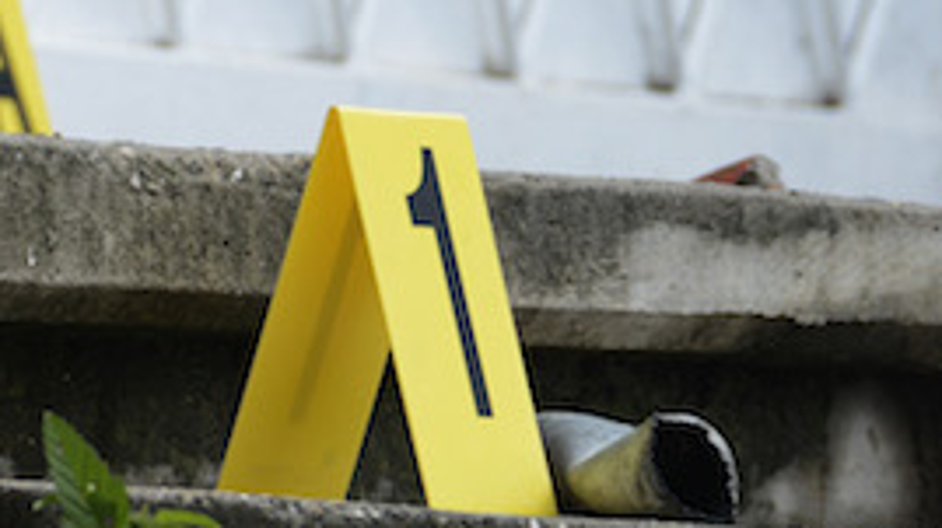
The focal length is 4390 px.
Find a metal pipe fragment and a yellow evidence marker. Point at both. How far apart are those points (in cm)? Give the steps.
Metal pipe fragment: pixel (642, 466), depth ≈ 208.1 cm
Yellow evidence marker: pixel (383, 312), depth ≈ 209.2 cm
Difference in the image plane ≈ 14.3 cm
Depth difference = 209.2 - 208.1 = 1.1 cm
Distance = √(difference in the image plane² + depth difference²) = √(14.3² + 1.1²) = 14.3 cm
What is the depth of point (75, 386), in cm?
222.6
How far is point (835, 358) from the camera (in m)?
2.399
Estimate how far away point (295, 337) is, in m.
2.135
